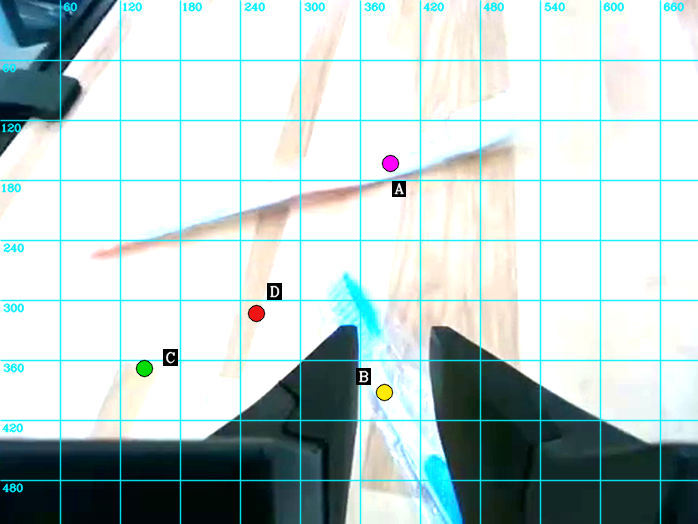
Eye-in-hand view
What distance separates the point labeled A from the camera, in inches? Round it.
8 inches, roughly.
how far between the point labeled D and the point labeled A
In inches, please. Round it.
About 3 inches.
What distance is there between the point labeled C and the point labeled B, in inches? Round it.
Estimated: 3 inches.
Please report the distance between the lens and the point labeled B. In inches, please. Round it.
The camera is 6 inches from the point labeled B.
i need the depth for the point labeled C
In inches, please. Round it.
6 inches or so.
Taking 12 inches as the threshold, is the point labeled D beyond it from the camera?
no
